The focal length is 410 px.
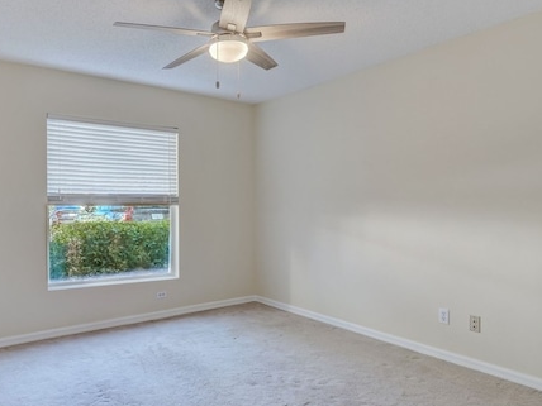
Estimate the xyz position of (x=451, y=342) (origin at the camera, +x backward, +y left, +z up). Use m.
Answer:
(-3.38, -1.39, -1.09)

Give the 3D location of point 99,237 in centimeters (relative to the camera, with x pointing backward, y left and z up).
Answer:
(-404, 176, -35)

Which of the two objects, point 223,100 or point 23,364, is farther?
point 223,100

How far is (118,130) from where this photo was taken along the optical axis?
4.13 metres

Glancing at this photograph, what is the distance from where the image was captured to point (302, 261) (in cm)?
462

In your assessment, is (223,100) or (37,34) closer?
(37,34)

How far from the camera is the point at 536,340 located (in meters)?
2.96

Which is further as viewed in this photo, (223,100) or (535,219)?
(223,100)

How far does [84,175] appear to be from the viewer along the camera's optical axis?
3.88 metres

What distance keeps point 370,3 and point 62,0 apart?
1924mm

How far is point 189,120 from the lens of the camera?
4635mm

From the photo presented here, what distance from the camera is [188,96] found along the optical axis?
463cm

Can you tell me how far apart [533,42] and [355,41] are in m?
1.15

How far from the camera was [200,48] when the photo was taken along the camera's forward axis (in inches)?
99.0

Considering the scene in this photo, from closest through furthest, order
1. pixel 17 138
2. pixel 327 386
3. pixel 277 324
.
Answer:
pixel 327 386 → pixel 17 138 → pixel 277 324

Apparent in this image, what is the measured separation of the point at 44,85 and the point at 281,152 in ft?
8.49

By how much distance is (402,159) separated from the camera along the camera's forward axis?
372cm

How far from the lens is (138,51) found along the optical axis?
10.8 feet

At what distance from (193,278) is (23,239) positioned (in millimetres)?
1853

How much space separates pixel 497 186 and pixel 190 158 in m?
2.97

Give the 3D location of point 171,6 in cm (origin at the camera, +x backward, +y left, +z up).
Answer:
(-256, 64, 125)

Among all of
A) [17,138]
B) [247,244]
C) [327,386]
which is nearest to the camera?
[327,386]

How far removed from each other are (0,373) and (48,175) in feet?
5.74
